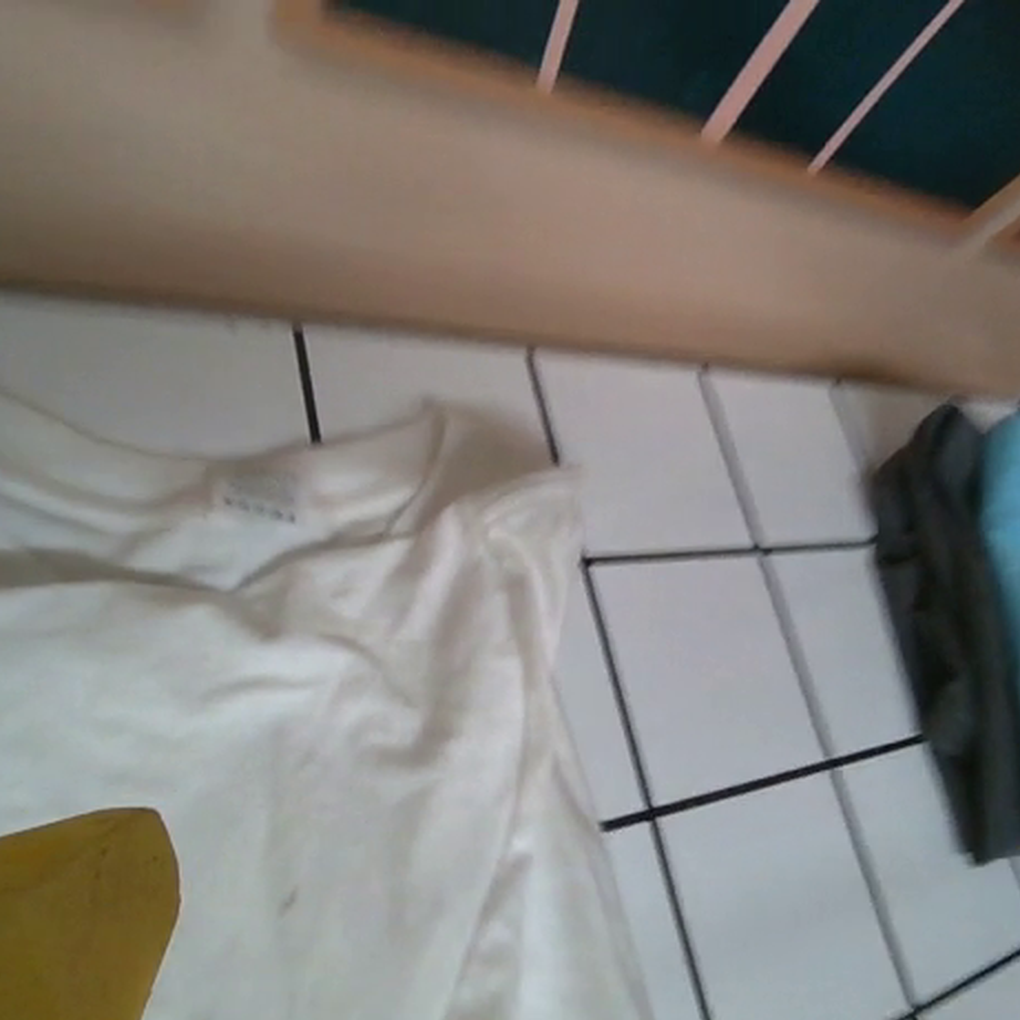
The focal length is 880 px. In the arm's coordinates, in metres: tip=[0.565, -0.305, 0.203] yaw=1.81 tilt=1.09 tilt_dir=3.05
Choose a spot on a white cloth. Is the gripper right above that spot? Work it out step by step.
White cloth: pixel (282, 651)
Going straight down, the gripper lands at: (223, 965)
Error right in the picture ~ -0.001 m
Error up in the picture ~ 0.088 m
Picture right, in the arm's axes = (cos(yaw), sin(yaw)) = (cos(1.81), sin(1.81)) = (-0.237, 0.972)
Picture up, in the arm's axes = (-sin(yaw), cos(yaw)) = (-0.972, -0.237)
Move = error right * picture right + error up * picture up = -0.001 * (-0.237, 0.972) + 0.088 * (-0.972, -0.237) = (-0.085, -0.022) m
Goal = tip + move = (0.565, -0.305) + (-0.085, -0.022) = (0.480, -0.327) m
Distance to move = sqrt((-0.085)**2 + (-0.022)**2) = 0.088 m
Lined up (within 0.02 m)? 0.088 >= 0.02, so no
